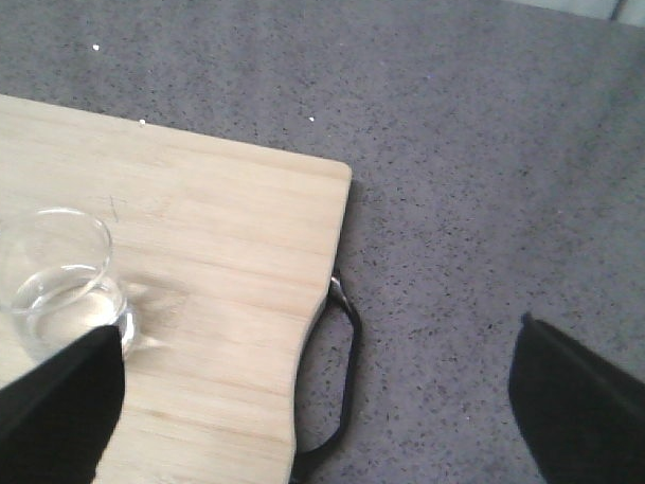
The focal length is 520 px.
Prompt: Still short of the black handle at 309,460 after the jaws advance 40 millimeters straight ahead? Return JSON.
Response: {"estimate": true}

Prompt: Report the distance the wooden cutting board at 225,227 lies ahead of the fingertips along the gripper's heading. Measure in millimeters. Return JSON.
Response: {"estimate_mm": 168}

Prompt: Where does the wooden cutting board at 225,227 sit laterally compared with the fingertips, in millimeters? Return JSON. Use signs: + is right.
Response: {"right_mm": -54}

